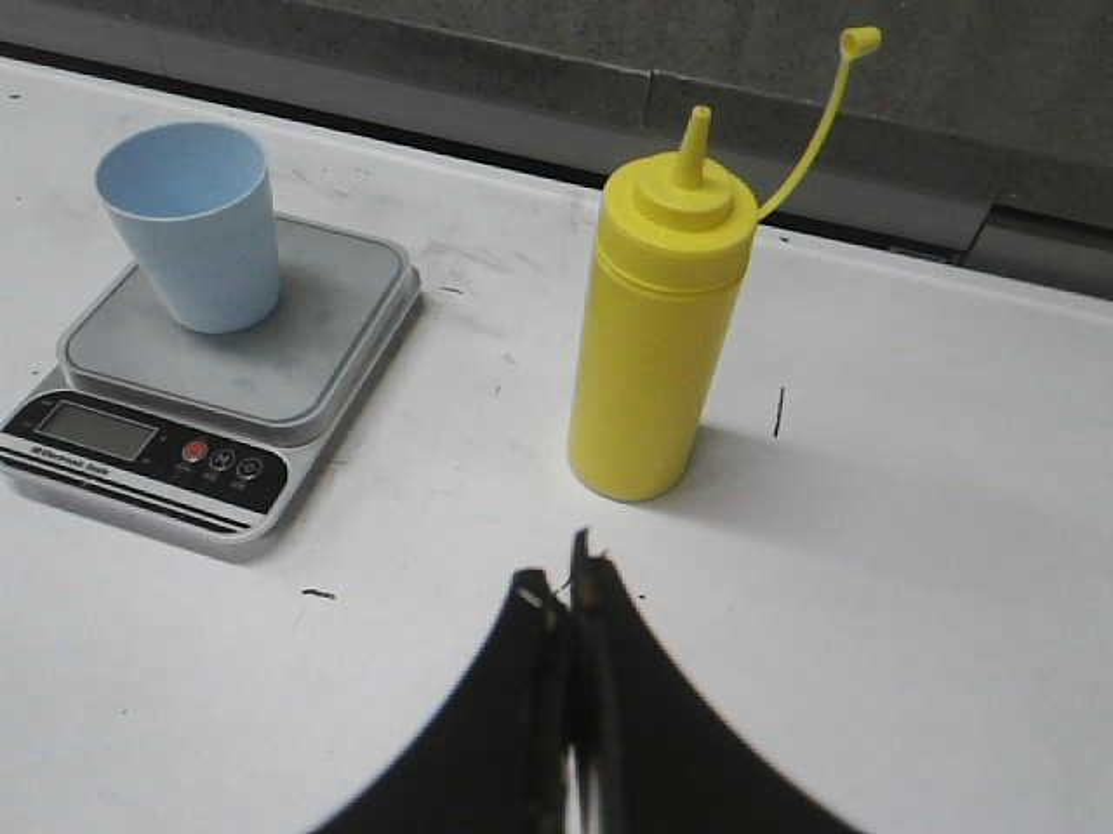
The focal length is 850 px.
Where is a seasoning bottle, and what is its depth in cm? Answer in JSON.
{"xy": [661, 339], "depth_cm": 34.3}
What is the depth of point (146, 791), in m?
0.332
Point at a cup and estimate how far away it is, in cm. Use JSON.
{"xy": [193, 228], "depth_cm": 37.4}
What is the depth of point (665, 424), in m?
0.388
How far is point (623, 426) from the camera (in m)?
0.390
